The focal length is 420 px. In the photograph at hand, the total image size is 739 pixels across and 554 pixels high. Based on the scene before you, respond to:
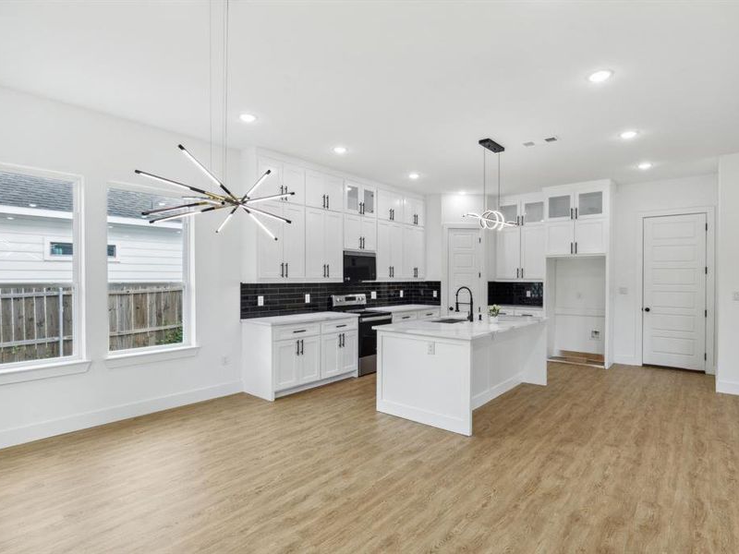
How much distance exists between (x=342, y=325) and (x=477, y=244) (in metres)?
3.23

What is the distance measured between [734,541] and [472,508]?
140 centimetres

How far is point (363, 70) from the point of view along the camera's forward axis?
10.1ft

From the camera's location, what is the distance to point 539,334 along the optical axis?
5380 mm

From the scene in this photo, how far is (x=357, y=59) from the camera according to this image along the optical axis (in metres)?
2.92

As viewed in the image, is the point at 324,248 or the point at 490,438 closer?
the point at 490,438

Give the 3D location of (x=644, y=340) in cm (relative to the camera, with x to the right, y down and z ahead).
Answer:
(435, 100, 655)

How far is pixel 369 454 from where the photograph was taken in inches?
131

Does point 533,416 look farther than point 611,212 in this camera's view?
No

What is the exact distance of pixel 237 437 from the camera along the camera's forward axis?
145 inches

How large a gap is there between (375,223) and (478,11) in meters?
4.32

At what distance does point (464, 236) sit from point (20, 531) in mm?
6679

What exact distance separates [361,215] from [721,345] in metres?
4.94

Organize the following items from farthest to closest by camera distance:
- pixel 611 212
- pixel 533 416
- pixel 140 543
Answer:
1. pixel 611 212
2. pixel 533 416
3. pixel 140 543

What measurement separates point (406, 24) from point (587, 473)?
329 cm

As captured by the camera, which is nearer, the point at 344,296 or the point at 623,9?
the point at 623,9

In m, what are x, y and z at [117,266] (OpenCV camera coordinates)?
(-2.49, -0.11, 4.17)

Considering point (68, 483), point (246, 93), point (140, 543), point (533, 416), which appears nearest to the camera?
point (140, 543)

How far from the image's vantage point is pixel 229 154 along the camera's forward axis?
4.99m

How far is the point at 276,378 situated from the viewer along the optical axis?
4.74m

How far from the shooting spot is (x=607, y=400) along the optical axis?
478 cm

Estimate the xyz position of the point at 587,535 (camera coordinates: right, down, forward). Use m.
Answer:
(1.21, 1.44, 2.31)

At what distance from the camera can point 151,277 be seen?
14.5 feet
